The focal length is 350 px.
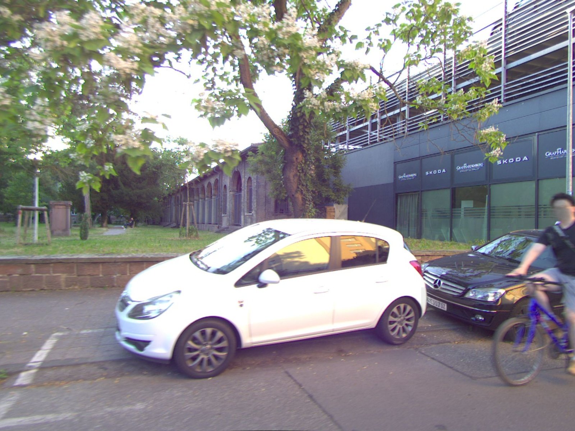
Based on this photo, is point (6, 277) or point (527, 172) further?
point (527, 172)

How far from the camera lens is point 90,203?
4020 cm

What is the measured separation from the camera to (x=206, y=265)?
4.01m

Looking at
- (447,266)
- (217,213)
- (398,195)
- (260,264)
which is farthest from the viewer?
(217,213)

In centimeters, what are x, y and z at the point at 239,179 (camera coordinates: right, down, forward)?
(-401, -286, 2895)

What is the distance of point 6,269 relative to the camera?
613 centimetres

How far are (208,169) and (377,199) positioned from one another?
674 inches

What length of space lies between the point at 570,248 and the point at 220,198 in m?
28.0

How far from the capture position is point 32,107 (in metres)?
3.84

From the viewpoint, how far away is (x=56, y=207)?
18511 mm

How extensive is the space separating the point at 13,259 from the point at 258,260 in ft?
16.8

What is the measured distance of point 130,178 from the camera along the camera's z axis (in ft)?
133

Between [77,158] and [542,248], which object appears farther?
[77,158]

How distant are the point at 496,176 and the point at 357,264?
12.2 m

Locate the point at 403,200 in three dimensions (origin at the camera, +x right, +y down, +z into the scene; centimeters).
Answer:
(691, -82, 2143)

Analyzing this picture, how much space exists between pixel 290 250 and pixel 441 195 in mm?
21201

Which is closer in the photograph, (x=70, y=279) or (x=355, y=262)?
(x=355, y=262)

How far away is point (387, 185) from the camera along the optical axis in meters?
19.6

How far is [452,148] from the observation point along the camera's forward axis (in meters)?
15.7

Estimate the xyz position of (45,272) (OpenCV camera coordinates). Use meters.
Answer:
(-4.44, 1.01, 6.31)

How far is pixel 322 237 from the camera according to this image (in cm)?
423

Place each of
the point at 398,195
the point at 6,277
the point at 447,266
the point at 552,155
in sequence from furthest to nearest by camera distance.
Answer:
the point at 398,195 > the point at 552,155 > the point at 6,277 > the point at 447,266

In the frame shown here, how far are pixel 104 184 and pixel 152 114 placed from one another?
43934mm
